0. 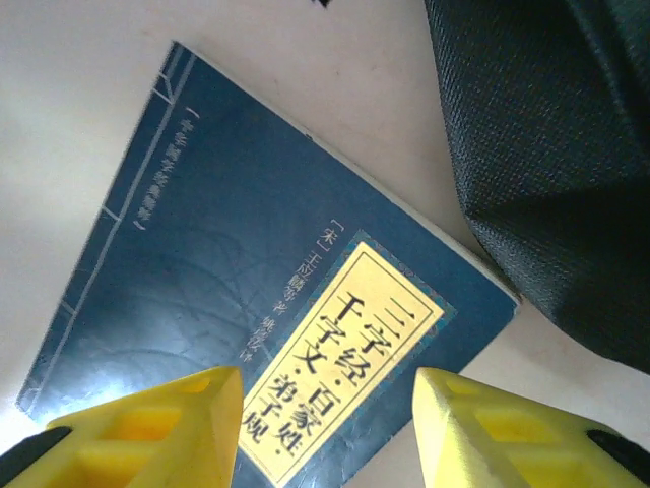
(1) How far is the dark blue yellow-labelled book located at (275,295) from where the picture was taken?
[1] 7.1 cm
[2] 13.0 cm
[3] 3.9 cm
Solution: [2]
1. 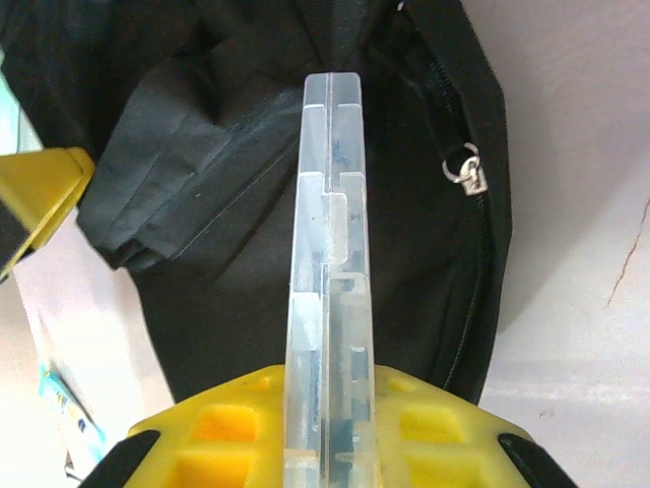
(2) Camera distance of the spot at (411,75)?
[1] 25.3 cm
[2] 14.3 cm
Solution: [2]
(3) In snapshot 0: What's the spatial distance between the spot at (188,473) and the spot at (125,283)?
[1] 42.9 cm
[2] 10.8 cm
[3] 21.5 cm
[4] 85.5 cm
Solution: [2]
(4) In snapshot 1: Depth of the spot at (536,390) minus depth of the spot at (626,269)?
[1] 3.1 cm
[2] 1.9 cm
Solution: [1]
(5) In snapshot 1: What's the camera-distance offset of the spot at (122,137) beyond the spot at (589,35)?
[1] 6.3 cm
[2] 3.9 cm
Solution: [2]
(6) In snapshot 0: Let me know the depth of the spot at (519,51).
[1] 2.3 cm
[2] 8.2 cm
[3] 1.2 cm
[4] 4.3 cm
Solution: [2]
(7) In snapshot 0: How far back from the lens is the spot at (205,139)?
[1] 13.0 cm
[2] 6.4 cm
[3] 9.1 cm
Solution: [1]
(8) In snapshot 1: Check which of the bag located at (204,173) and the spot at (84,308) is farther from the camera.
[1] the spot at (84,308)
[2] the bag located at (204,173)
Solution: [1]
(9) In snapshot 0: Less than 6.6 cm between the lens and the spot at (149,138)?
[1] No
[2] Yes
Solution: [1]
